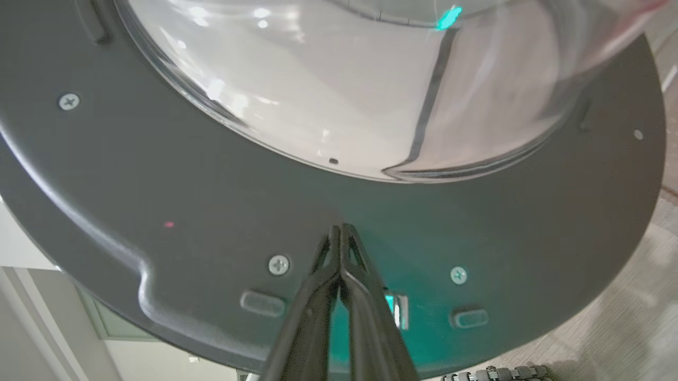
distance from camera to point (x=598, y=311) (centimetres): 42.0
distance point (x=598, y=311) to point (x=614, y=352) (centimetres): 6.3
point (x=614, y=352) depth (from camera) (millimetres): 387
